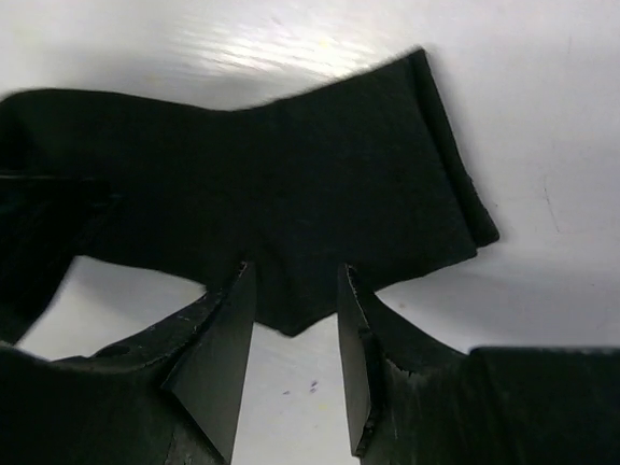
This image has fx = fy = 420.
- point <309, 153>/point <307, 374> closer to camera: Point <309, 153>.
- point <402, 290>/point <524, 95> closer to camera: Point <524, 95>.
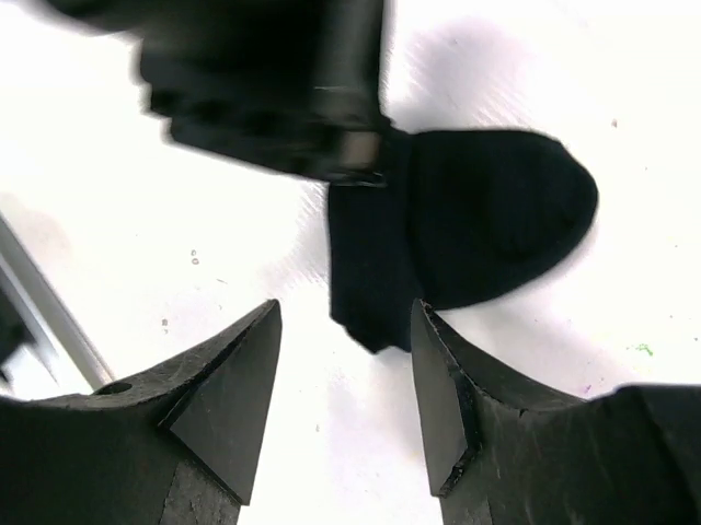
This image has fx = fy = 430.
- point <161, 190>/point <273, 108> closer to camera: Point <273, 108>.
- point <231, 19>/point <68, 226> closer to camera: Point <231, 19>.
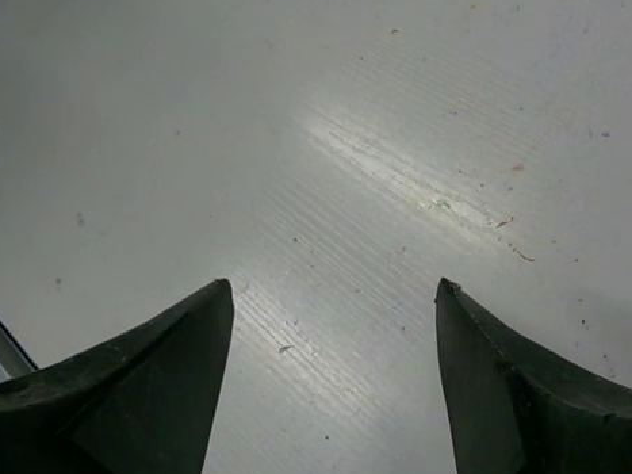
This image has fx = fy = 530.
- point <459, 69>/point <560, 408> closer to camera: Point <560, 408>.
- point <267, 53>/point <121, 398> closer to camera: Point <121, 398>.
